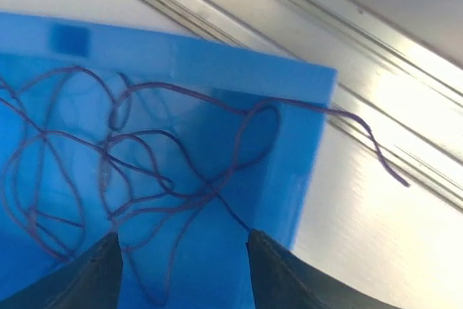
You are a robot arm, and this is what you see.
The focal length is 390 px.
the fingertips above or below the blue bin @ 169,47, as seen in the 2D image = below
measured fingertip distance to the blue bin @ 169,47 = 8 cm
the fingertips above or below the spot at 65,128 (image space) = below
